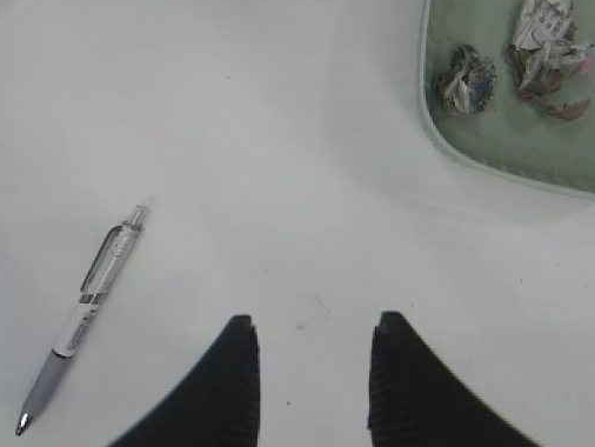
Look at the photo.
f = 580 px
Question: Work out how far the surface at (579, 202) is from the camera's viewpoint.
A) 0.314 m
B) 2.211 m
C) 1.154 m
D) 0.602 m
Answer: A

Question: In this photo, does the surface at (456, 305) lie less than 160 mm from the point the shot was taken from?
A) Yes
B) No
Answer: B

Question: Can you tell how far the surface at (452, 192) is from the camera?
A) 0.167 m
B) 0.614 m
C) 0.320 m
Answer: C

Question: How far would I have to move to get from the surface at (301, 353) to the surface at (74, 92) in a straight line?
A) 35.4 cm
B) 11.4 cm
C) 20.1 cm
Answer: C

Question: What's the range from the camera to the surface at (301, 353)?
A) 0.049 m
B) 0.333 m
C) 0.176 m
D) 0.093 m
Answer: B

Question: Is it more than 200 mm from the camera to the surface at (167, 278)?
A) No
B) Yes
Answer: B

